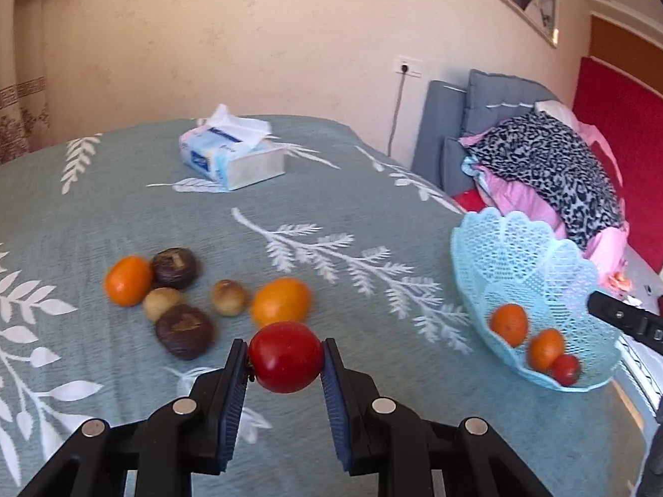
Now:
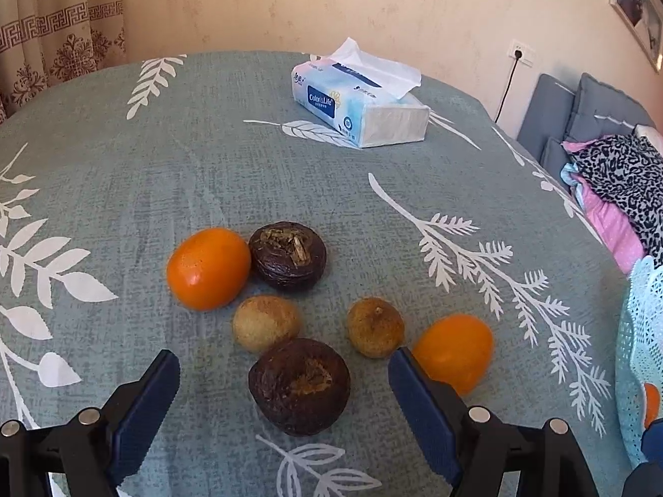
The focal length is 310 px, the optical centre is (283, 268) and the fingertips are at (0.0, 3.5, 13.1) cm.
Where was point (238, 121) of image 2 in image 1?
[143, 185]
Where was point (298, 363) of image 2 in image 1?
[177, 316]
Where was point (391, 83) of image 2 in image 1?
[250, 136]
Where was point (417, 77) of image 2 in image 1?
[268, 127]
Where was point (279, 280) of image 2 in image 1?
[169, 280]
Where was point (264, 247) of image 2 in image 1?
[159, 263]
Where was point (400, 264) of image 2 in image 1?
[252, 262]
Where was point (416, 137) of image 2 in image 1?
[276, 172]
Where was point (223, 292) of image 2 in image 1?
[138, 293]
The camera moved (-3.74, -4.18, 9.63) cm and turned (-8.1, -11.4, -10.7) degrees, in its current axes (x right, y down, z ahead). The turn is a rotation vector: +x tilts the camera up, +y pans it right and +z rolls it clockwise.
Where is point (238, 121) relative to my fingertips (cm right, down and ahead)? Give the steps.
Same point in image 1: (143, 185)
Lens distortion: too large to triangulate
Depth ~ 26.7 cm
Right of the camera ~ -4.3 cm
Down from the camera ~ -14.0 cm
From the fingertips = (right, down, depth) - fingertips = (-4.3, -14.0, 26.7) - (0.0, 3.5, 13.1) = (-4.3, -17.5, 13.6) cm
Between the fingers? no
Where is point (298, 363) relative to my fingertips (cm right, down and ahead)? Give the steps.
Same point in image 1: (177, 316)
Lens distortion: small
Corrected for the turn = (177, 316) rotated by (8.1, 11.4, 10.7) degrees = (240, 257)
Disparity in y = 257 - 363 = -106 px
Pixels from centre = 257 - 268 = -11 px
Depth = (focal length * move down - pixels from centre * move ahead) / disparity = (310 * (-4.18) - (-11) * 9.63) / (-106) = (-1295.8 - (-105.93)) / (-106) = -1189.87 / (-106) = 11.2 cm
Right of the camera = (x - centre x) * depth / focal length = (298 - 283) * 11.2 / 310 = 0.5 cm
Down from the camera = (y - centre y) * depth / focal length = (363 - 268) * 11.2 / 310 = 3.4 cm
From the fingertips = (right, down, depth) - fingertips = (0.5, 3.4, 11.2) - (0.0, 3.5, 13.1) = (0.5, -0.1, -1.9) cm
Between the fingers? yes
